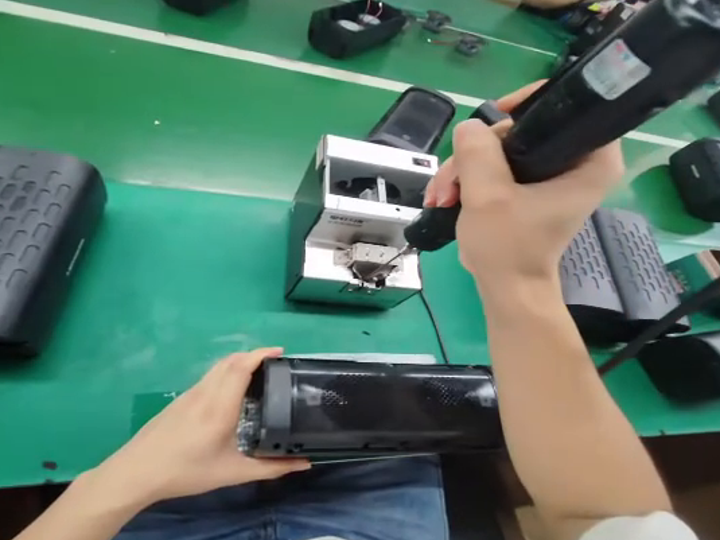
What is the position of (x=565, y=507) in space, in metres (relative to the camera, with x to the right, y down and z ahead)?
(0.150, 0.232, 0.314)

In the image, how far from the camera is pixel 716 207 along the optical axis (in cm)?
88.2

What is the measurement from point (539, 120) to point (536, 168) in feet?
0.096

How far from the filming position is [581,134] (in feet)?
0.620

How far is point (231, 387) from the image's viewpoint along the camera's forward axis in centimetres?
31.4

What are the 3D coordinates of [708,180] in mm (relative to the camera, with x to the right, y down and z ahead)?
(680, -233, 894)

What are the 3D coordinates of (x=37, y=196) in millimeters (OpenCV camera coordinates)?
(-265, -80, 330)

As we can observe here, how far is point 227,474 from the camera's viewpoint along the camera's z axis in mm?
298

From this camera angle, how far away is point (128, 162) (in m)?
0.533

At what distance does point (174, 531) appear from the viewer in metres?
0.411

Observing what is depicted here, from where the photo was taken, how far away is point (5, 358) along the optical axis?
329 mm

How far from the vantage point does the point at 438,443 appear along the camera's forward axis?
0.342 meters

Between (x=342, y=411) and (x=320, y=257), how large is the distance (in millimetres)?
188

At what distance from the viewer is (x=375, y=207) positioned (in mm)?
377
